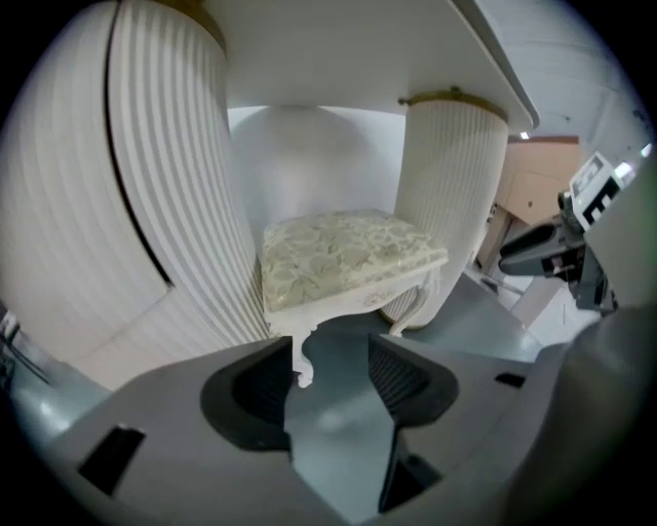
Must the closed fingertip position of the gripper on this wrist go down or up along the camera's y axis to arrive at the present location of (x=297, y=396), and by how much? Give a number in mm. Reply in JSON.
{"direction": "down", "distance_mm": 337}

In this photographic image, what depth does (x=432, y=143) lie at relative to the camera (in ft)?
0.865

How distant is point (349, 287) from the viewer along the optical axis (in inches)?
8.20

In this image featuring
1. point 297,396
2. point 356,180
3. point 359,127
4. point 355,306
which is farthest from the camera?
point 356,180

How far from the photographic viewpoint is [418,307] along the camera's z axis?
0.368 m

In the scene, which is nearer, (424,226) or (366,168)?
(424,226)

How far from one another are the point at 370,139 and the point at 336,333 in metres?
0.795

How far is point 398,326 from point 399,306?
84 mm

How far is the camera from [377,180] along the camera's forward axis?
0.670m

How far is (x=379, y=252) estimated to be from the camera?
242 mm

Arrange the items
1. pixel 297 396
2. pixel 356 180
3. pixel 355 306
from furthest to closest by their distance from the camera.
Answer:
pixel 356 180, pixel 297 396, pixel 355 306

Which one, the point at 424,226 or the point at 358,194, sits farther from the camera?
the point at 358,194

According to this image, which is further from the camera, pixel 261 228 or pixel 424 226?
pixel 261 228

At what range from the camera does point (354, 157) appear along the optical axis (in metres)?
0.587

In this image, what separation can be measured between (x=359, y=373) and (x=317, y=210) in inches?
25.80

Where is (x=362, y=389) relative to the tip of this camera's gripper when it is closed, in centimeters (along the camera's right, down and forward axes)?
(9.2, 33.3, 27.9)

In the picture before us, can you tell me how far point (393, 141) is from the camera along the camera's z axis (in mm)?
573

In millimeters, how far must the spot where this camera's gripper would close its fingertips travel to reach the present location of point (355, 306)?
134

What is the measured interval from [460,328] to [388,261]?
61.6cm

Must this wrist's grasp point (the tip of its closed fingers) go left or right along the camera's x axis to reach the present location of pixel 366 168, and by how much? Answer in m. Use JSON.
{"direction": "right", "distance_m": 0.159}

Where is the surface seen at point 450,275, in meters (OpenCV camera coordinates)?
(0.347, 0.037, 0.382)

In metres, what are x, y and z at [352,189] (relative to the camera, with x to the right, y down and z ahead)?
(0.104, -0.339, 0.669)

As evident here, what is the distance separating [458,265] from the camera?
1.175ft

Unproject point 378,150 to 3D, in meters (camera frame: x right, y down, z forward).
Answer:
(0.217, -0.507, 0.591)

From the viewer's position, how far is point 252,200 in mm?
549

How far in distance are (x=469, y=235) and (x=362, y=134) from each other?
55.2 cm

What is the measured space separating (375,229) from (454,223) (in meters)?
0.214
